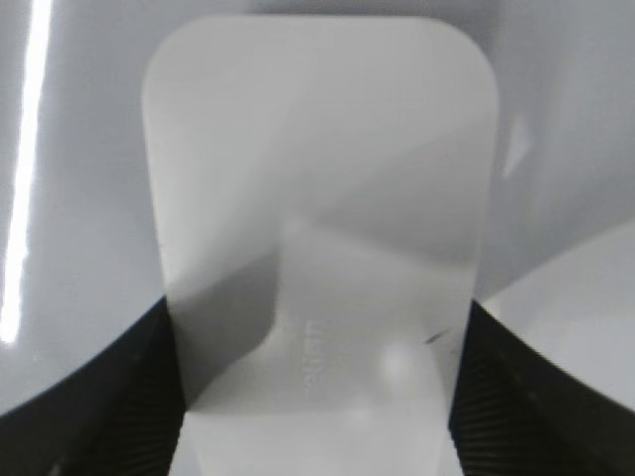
### Please tell me the depth of the eraser @ 317,198 as seen from the camera.
about 9.5 centimeters

### How far does the camera sit from the spot at 187,403?
about 10.8 centimeters

### For the spot at 572,281 and the spot at 261,64, whose distance to the camera is larger?
the spot at 572,281

### Would you say the spot at 2,377 or the spot at 371,151 is farther from the camera?
the spot at 2,377

### Is the gap between the camera and the spot at 175,258 smaller than 5.6 centimeters?
no

### How far away from the viewer does the spot at 389,337 sit?
about 10.6 centimeters

### Give an estimate of the distance between the spot at 389,337 and the spot at 371,151.
about 4.2 centimeters

### How far off is the eraser @ 317,198 from the spot at 187,403?
about 5.5 centimeters

